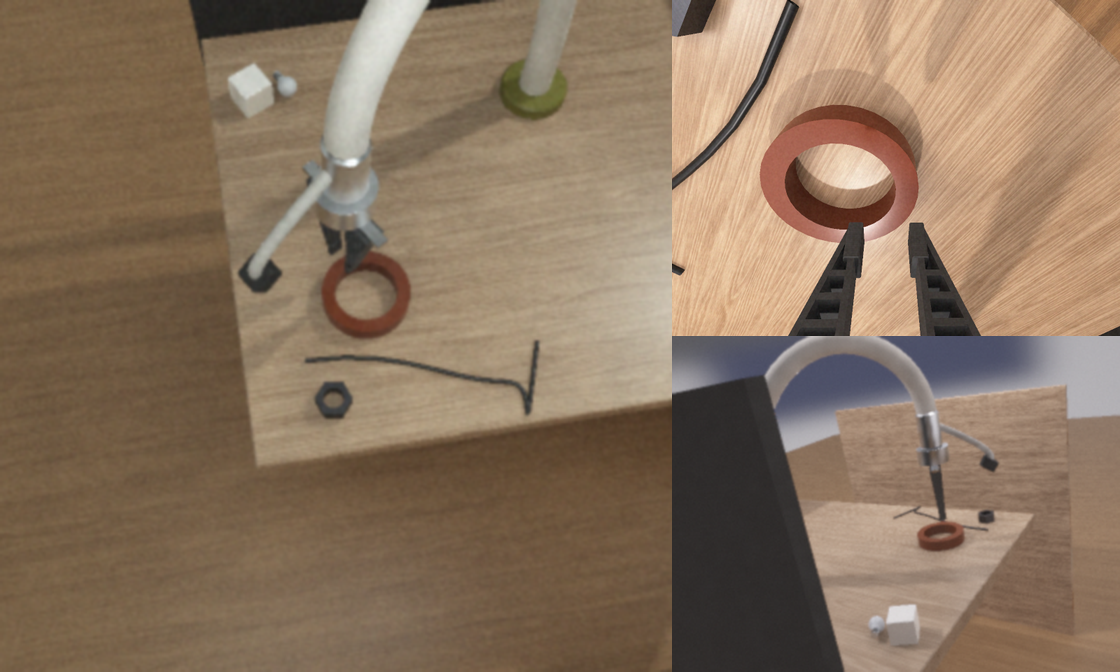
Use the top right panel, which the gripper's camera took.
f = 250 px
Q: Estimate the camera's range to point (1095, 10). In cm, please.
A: It's 66.0 cm away.
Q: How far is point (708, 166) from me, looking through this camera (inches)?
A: Approximately 7.5 in.
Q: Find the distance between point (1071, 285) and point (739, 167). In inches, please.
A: It's about 14.3 in.
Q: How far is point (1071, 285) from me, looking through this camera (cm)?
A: About 29.2 cm.
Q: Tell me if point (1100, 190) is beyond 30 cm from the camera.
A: nope
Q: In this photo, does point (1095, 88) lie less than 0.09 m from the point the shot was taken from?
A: nope
